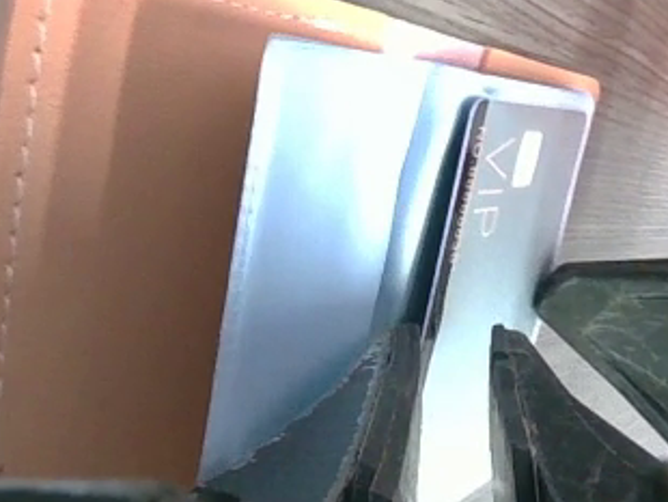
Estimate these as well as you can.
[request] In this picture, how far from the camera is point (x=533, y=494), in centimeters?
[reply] approx. 7.5 centimeters
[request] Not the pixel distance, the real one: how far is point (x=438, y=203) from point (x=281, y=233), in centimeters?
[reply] approx. 3.8 centimeters
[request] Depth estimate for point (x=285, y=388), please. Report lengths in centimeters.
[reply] approx. 12.4 centimeters
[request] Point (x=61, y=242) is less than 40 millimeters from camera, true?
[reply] no
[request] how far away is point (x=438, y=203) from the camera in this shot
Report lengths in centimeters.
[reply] approx. 14.1 centimeters
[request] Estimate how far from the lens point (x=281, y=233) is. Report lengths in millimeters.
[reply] approx. 113 millimeters
